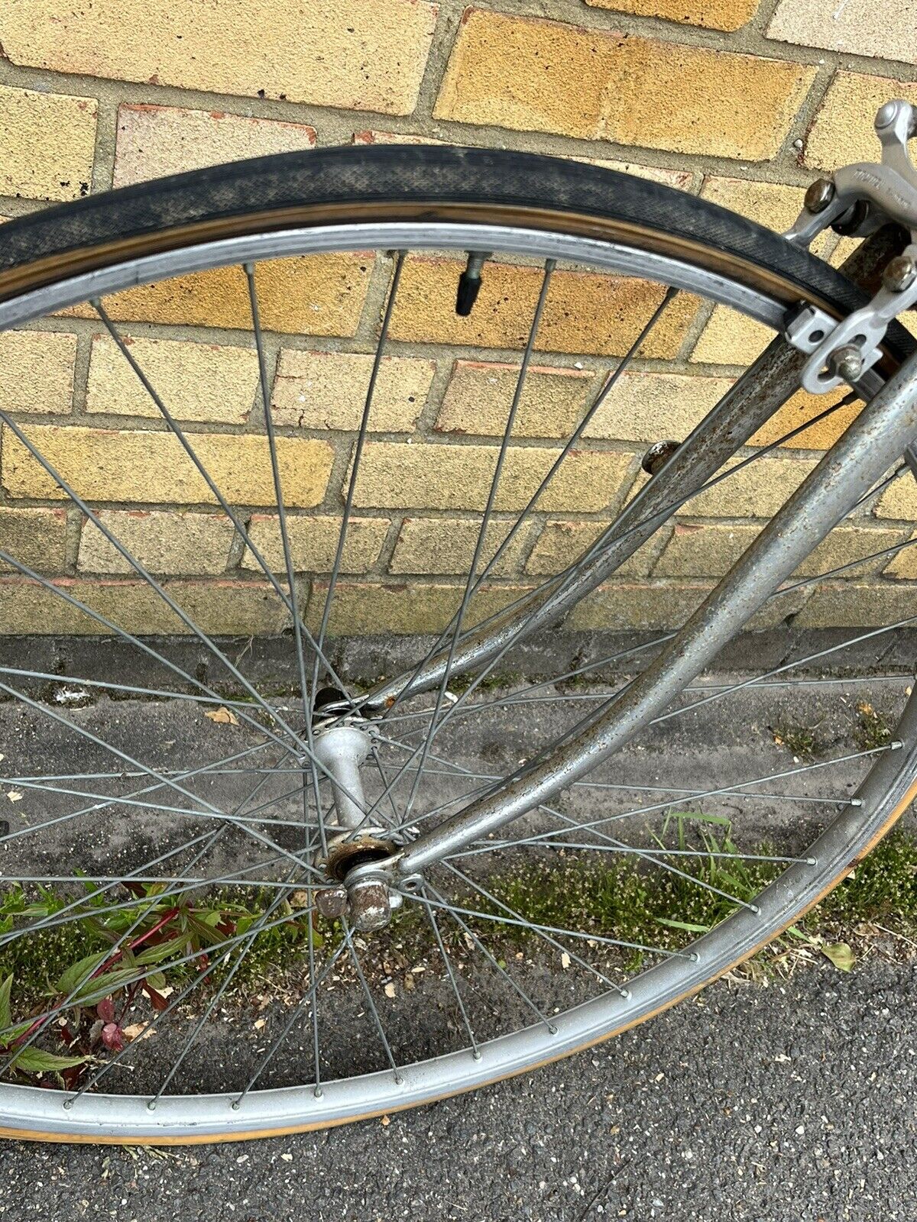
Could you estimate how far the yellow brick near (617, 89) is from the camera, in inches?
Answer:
37.2 inches
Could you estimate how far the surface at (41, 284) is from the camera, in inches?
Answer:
27.3 inches
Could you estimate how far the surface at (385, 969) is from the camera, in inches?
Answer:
42.6 inches
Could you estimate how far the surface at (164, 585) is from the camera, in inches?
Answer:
44.5 inches
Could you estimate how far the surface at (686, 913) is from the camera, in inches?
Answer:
45.3 inches
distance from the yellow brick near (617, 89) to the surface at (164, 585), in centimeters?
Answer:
42.0 centimeters
